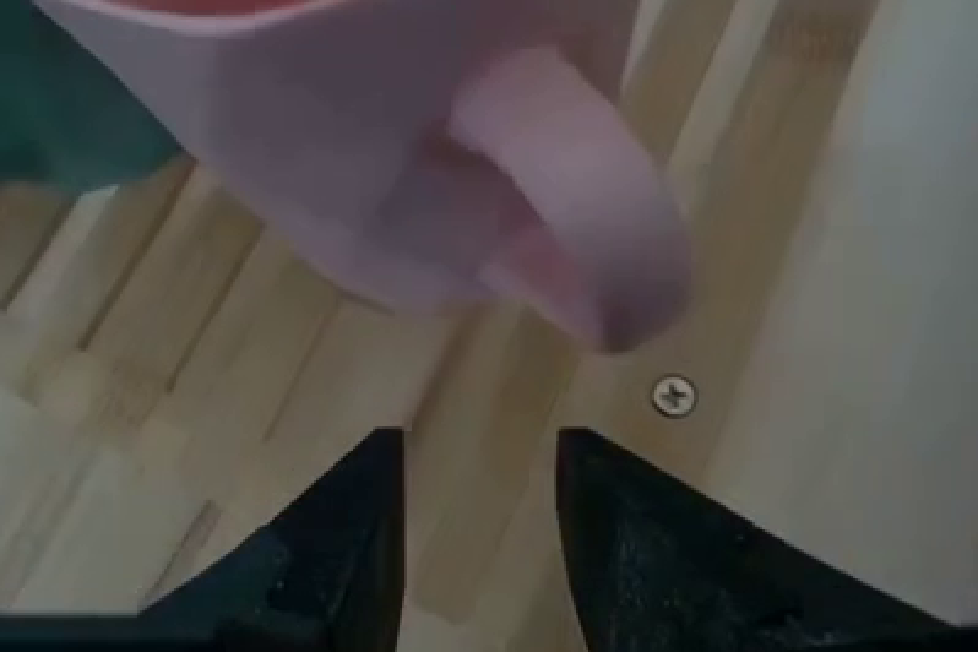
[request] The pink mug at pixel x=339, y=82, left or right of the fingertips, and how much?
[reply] 0.7 inches left
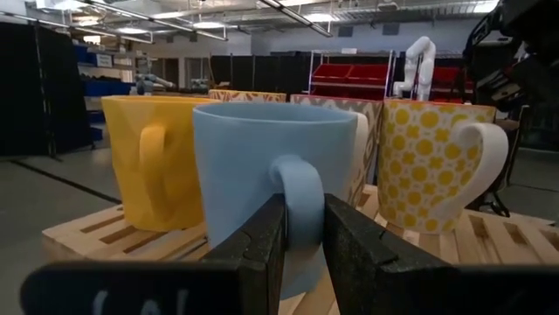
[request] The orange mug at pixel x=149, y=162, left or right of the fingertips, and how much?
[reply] 3.5 inches left
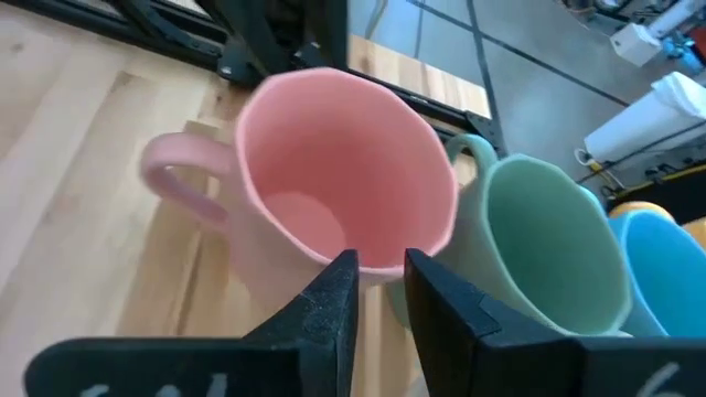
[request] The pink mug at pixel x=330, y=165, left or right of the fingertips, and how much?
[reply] 0.9 inches left
